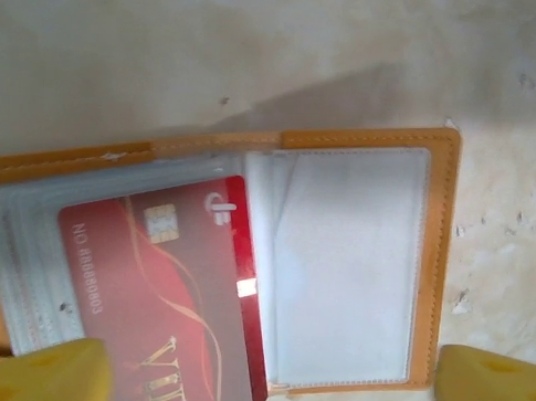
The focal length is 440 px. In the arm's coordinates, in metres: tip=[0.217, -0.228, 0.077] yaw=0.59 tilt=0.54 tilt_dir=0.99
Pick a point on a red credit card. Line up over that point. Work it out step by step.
Red credit card: at (159, 301)
Spot straight below the gripper: (193, 277)
Gap right in the image ≈ -0.011 m
Gap up in the image ≈ -0.006 m
Image right, in the arm's axes = (cos(yaw), sin(yaw)) = (cos(0.59), sin(0.59)) = (0.831, 0.556)
Image up, in the arm's axes = (-sin(yaw), cos(yaw)) = (-0.556, 0.831)
Move = gap right * image right + gap up * image up = -0.011 * (0.831, 0.556) + (-0.006) * (-0.556, 0.831) = (-0.006, -0.011) m
Goal = tip + move = (0.217, -0.228) + (-0.006, -0.011) = (0.211, -0.239) m
Length of the move = sqrt((-0.006)^2 + (-0.011)^2) = 0.013 m
Lined up before the move (within 0.02 m)? 0.013 < 0.02, so yes
